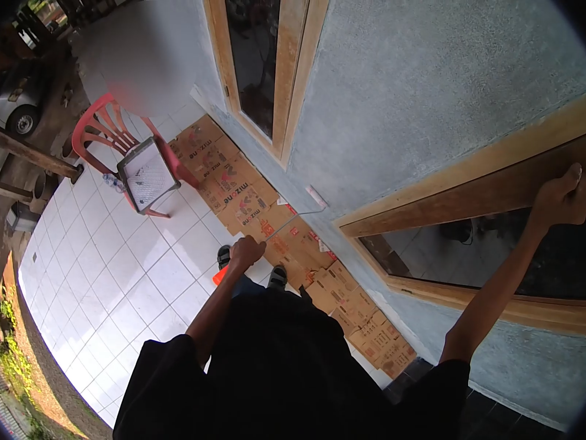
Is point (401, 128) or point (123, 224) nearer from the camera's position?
point (401, 128)

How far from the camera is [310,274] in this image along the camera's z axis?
1517 mm

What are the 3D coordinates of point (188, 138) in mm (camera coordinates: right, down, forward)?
(-799, -632, 1531)

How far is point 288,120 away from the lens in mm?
702

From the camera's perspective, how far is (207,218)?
4.932ft

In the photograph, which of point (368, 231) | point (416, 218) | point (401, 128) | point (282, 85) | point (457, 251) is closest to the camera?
point (401, 128)

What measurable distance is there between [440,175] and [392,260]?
1.432 metres

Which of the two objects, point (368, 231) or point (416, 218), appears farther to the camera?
point (368, 231)

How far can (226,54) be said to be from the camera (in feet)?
2.036

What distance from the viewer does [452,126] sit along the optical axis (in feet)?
0.848

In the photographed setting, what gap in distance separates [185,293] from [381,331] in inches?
59.10

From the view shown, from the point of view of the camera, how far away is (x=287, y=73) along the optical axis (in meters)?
0.497

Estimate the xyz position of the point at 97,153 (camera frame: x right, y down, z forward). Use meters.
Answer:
(-1.696, -0.596, 1.344)

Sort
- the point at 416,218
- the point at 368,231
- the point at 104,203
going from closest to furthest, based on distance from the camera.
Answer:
the point at 416,218, the point at 368,231, the point at 104,203

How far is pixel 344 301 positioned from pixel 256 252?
118.7cm

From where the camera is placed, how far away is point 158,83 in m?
1.416

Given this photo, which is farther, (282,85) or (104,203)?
(104,203)

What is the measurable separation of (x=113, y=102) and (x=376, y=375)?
2.559 meters

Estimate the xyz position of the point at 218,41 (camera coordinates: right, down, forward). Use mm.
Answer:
(-251, -619, 567)

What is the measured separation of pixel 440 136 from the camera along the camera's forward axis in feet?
0.958

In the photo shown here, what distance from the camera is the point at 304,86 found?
49.7 centimetres

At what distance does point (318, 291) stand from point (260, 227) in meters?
0.596

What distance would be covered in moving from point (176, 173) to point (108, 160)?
1.083 m
